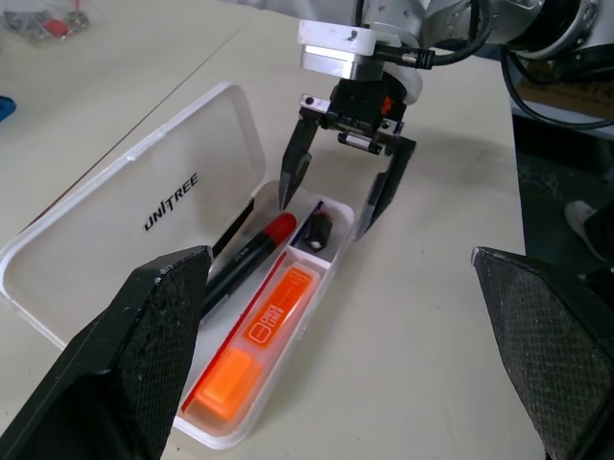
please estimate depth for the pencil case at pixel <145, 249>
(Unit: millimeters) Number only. 228
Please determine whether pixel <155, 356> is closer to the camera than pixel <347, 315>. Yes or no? Yes
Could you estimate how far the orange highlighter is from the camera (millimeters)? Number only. 234
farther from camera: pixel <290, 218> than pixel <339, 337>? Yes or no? Yes
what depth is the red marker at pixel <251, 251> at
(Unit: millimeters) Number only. 279
